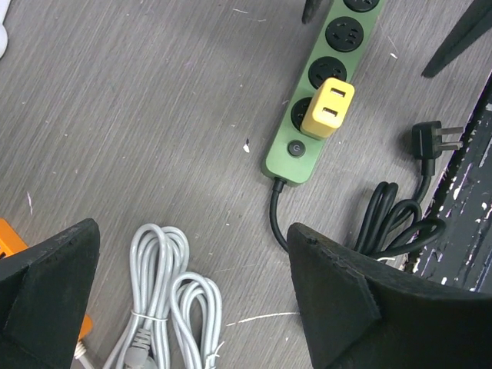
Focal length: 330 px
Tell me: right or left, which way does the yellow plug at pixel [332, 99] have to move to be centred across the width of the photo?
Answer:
left
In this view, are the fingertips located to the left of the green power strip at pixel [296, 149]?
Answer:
yes
